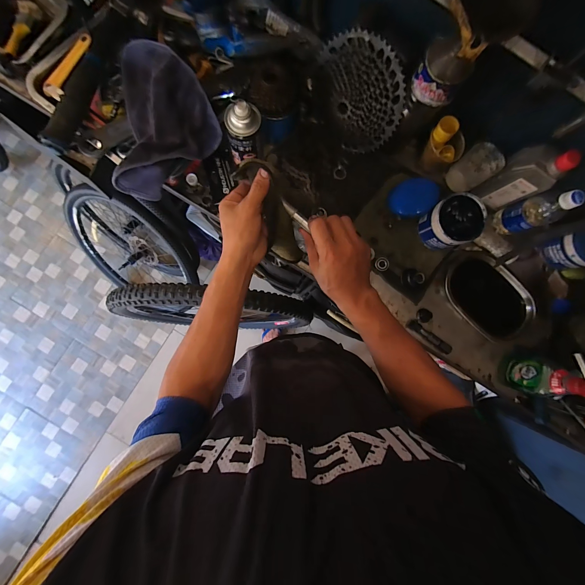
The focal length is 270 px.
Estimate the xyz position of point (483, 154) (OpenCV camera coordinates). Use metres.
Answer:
(0.405, -0.292, 0.566)

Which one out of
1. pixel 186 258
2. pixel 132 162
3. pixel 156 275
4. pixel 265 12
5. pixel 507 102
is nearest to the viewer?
pixel 132 162

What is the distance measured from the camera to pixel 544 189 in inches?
20.27

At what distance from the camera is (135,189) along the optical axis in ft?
1.514

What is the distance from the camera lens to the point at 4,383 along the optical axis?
136.4 centimetres

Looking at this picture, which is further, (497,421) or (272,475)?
(497,421)

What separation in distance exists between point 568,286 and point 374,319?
565 millimetres

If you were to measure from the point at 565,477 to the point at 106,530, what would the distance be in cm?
122.3

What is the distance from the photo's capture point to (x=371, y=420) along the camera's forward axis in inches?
10.96

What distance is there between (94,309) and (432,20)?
171.8 centimetres

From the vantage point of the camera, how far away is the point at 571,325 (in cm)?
57.5

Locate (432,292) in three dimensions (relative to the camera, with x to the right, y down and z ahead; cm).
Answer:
(32.1, 0.0, 61.4)

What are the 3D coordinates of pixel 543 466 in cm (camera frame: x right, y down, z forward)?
(82.8, 57.4, 87.9)

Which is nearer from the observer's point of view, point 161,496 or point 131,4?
point 161,496

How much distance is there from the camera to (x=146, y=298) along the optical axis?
718 millimetres

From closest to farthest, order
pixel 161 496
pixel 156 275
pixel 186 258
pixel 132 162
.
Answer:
pixel 161 496 < pixel 132 162 < pixel 186 258 < pixel 156 275

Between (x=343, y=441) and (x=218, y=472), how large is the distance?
11.1 centimetres

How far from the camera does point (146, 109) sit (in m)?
0.486

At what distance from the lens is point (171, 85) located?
48.1 cm

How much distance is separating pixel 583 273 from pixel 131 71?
3.360ft

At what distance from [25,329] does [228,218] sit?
5.524 ft

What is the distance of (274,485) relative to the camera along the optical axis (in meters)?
0.198

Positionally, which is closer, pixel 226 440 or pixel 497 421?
pixel 226 440
